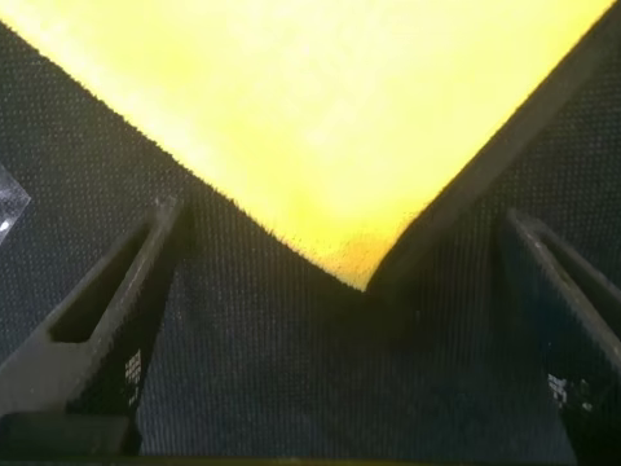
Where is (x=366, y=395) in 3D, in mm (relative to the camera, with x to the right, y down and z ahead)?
(19, 53, 138)

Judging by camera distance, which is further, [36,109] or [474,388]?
[474,388]

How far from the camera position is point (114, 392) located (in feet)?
0.260

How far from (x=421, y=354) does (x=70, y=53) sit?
13.6cm

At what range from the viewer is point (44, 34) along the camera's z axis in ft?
0.368

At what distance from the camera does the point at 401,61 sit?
11.3 cm

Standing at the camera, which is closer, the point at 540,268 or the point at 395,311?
the point at 540,268

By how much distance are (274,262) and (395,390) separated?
0.058m

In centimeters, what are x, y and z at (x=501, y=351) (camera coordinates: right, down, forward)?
(6.2, 3.8, 13.5)

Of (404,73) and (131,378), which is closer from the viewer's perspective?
(131,378)

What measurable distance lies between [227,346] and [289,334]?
2.0cm

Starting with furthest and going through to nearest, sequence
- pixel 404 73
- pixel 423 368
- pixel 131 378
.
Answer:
pixel 423 368
pixel 404 73
pixel 131 378

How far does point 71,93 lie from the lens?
4.58 inches

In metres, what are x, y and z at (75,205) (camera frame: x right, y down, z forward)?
(-0.069, -0.008, 0.123)

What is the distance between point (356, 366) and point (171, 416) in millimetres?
64

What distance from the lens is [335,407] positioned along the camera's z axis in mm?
138

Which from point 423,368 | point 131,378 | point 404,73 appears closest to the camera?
point 131,378

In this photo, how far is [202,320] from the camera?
0.131m

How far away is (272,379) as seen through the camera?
0.445ft

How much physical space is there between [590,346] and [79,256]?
133 mm

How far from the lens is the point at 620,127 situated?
0.121 metres

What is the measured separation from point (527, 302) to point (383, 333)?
0.044m

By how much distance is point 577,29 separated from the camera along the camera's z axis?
0.369ft
